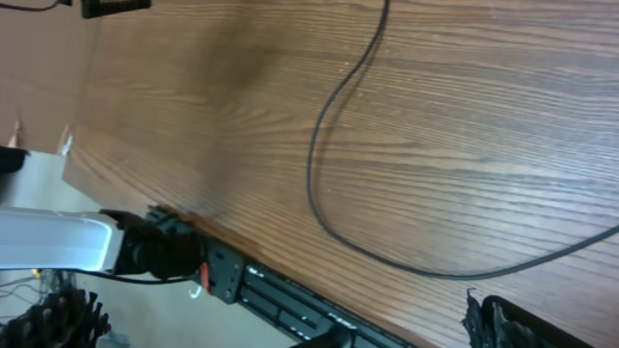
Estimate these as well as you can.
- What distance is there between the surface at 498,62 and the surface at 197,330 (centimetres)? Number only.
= 157.8
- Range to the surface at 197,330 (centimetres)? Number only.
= 160.6
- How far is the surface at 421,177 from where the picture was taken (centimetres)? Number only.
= 42.6
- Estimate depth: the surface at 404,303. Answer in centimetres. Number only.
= 41.9
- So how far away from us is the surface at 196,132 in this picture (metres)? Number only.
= 0.650
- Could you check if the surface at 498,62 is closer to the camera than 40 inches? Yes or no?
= yes
